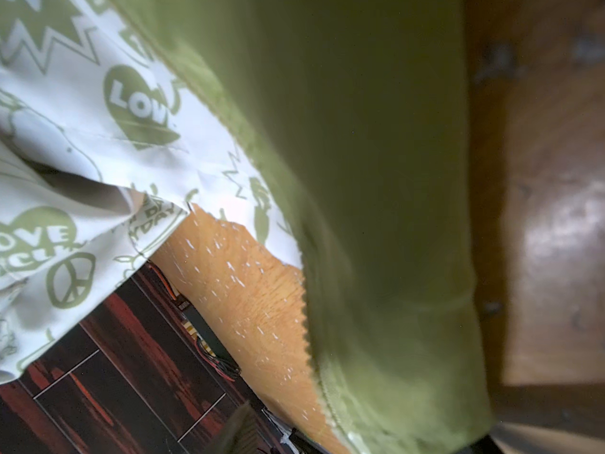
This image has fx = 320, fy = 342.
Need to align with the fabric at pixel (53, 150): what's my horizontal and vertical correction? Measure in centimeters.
It needs 10.3 cm left and 6.3 cm up.

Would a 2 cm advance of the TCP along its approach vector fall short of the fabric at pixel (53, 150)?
Yes.

